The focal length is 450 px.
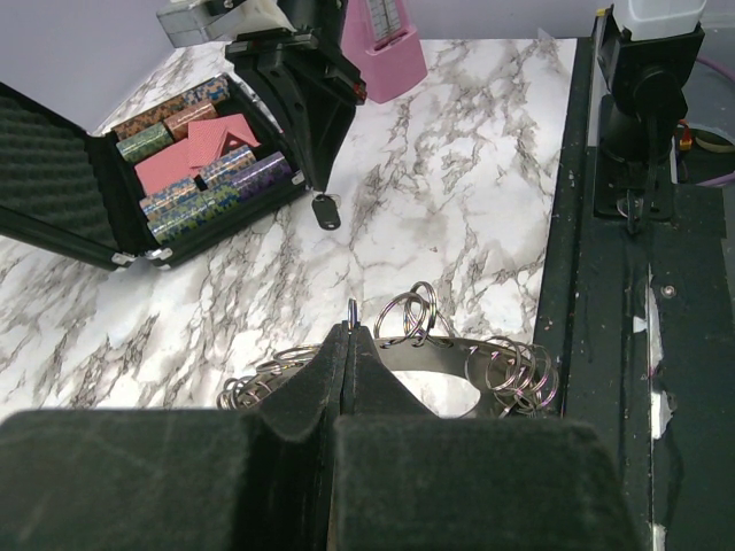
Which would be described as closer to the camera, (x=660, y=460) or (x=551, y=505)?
(x=551, y=505)

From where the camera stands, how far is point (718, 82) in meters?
0.53

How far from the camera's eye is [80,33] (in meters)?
0.69

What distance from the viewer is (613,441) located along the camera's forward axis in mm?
332

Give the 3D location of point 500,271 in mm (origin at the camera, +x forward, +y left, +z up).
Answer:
(435, -125, 9)

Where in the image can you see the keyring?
(459,350)

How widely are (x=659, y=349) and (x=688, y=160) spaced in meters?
0.24

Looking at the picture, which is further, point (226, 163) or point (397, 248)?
point (226, 163)

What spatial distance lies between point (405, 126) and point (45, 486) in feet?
1.97

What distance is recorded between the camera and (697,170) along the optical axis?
46.5 cm

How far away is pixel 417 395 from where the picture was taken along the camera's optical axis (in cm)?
37.9

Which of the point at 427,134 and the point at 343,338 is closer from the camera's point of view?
the point at 343,338

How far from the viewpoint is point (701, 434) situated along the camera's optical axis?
0.32m

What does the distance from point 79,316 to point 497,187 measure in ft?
1.60

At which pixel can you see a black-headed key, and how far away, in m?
(327, 209), 0.429 m

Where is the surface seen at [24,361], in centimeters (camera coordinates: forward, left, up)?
(47.4, 36.9, -8.5)

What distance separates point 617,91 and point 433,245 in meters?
0.22

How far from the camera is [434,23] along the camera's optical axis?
2.398 ft

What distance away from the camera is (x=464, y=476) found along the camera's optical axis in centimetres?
3.1
